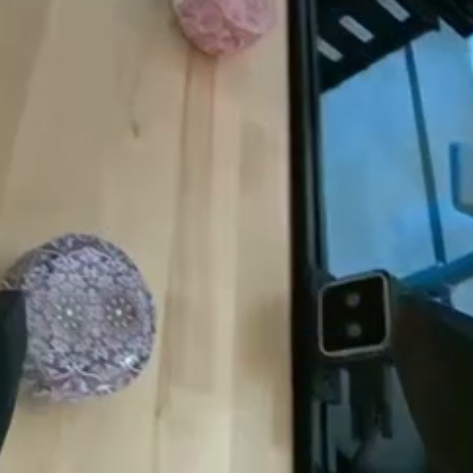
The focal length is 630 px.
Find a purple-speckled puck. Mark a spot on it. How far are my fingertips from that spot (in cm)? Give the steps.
Where the fingertips would meet: at (207, 320), depth: about 11.0 cm
Purple-speckled puck: at (86, 311), depth: about 24.1 cm
Ahead = object depth - fingertip depth = 24.1 - 11.0 = 13.1 cm
Right of the fingertips: about -3.4 cm
Down from the fingertips: about 2.0 cm
Distance = sqrt(ahead^2 + right^2 + down^2) = sqrt(13.1^2 + (-3.4)^2 + 2.0^2) = 13.7 cm
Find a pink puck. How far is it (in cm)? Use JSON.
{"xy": [221, 0], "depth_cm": 37.6}
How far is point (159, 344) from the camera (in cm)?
30.8
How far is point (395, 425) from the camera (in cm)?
33.3
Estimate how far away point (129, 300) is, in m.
0.26
